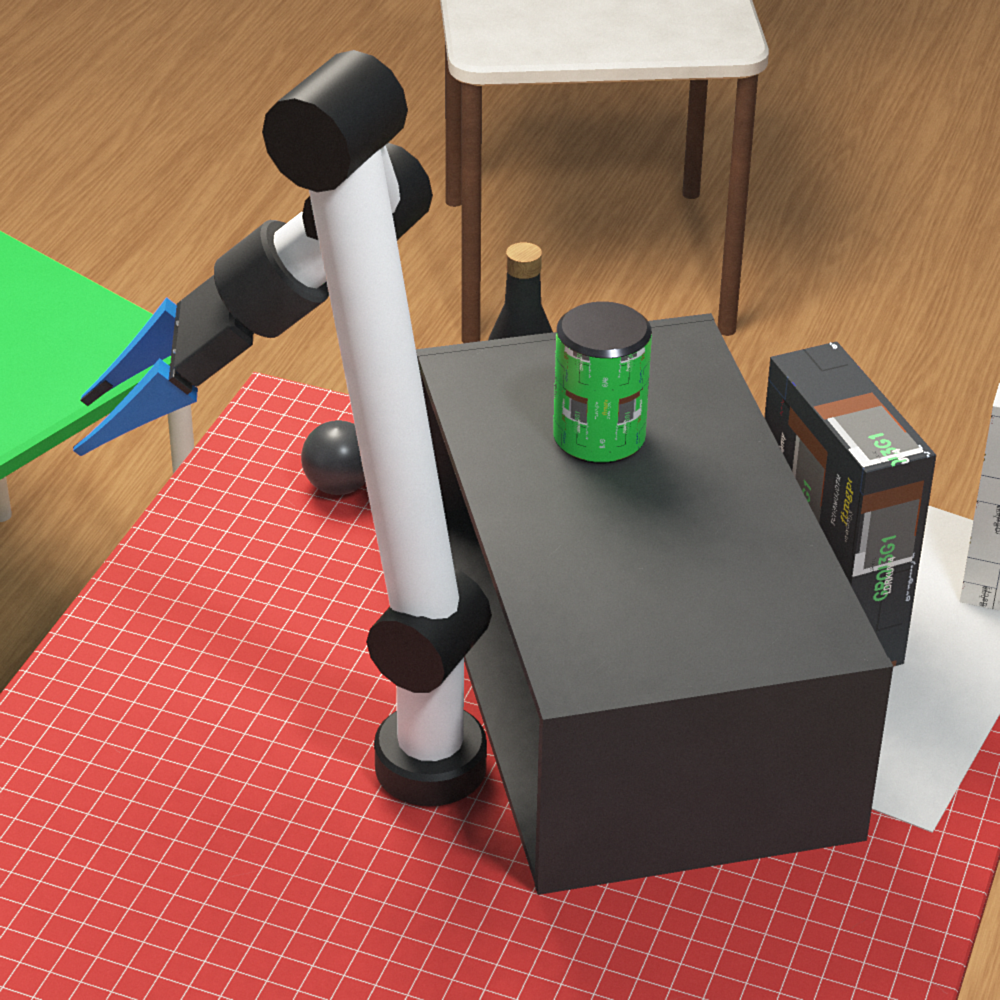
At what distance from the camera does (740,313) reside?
3.673 meters

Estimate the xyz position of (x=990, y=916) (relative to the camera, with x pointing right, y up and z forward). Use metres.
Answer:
(0.550, -0.467, 2.753)

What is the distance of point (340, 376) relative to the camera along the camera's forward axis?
3.538 m

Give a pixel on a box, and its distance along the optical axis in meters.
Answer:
(856,478), 1.893 meters

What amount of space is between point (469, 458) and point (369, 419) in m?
0.251

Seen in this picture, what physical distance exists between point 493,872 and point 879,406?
476 millimetres

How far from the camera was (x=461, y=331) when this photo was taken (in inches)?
141.75

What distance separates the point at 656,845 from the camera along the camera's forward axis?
1827 mm

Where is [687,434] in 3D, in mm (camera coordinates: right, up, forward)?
(151, 53, 1976)

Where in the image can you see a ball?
(333, 458)

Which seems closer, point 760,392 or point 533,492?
point 533,492

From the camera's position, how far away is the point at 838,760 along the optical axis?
181.3cm

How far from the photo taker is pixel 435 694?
72.69 inches

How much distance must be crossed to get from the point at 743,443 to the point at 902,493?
139mm

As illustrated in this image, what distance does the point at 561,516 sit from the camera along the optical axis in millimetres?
1893

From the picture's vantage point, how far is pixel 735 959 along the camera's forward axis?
1785mm

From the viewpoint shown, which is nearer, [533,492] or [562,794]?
[562,794]

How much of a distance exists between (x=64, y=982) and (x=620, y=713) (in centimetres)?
44.4

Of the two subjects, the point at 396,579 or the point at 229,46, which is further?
the point at 229,46
